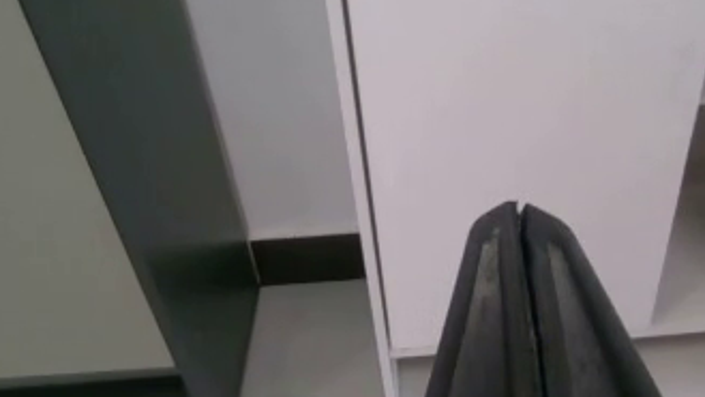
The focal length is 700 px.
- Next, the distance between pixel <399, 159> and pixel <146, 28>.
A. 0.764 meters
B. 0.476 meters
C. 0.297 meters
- C
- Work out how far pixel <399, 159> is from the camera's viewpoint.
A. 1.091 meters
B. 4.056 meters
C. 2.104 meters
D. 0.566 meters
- D
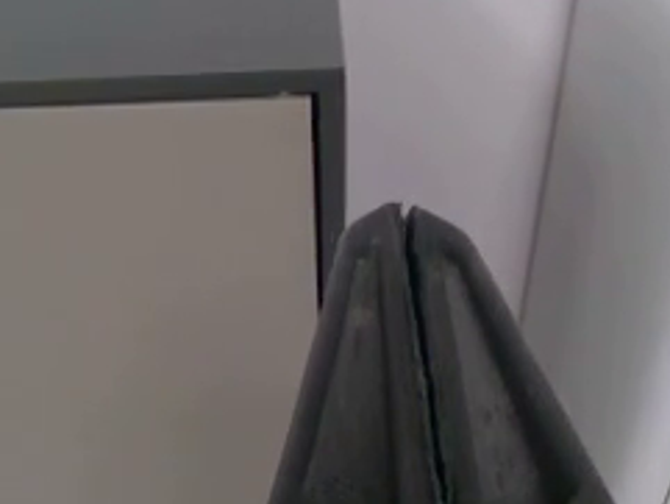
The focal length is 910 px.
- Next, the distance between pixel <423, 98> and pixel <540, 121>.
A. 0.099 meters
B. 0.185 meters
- A
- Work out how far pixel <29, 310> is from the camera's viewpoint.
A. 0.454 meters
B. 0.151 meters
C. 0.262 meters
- A
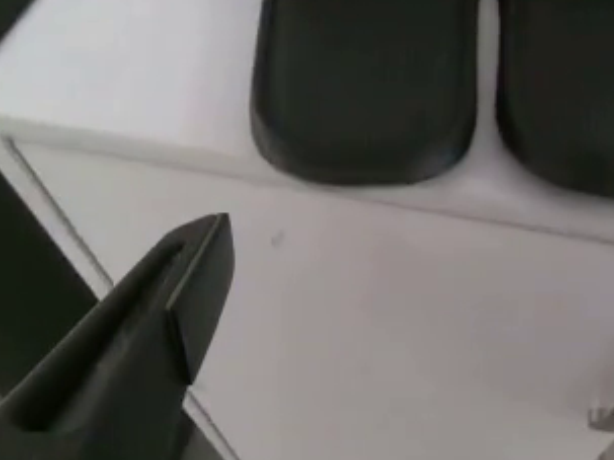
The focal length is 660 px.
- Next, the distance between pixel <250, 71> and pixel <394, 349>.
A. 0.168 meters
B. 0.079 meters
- A
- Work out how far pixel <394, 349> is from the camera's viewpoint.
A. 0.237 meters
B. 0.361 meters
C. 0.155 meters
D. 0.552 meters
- B
